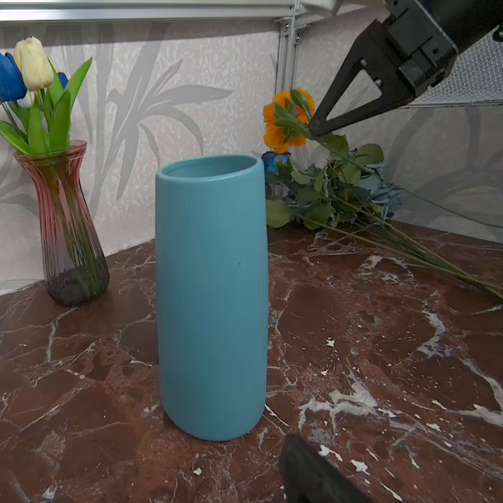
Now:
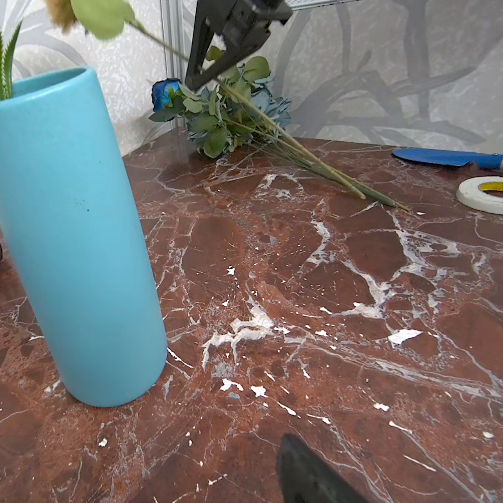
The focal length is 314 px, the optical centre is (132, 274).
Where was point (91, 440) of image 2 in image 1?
[186, 466]
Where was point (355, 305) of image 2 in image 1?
[476, 407]
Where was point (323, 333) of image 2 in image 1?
[436, 427]
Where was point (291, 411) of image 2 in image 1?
[397, 496]
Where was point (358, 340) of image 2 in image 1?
[479, 444]
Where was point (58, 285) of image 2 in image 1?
[196, 319]
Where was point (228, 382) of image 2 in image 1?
[326, 449]
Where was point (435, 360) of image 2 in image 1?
out of view
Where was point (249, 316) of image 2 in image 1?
[350, 391]
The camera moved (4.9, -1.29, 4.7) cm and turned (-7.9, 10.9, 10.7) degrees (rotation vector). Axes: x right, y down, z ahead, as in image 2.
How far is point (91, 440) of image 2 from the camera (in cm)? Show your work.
Same point in image 1: (186, 466)
Lens distortion: small, but non-square pixels can throw off triangulation
Estimated depth: about 24.4 cm
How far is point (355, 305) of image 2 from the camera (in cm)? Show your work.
Same point in image 1: (476, 407)
Lens distortion: small, but non-square pixels can throw off triangulation
Estimated depth: about 29.5 cm
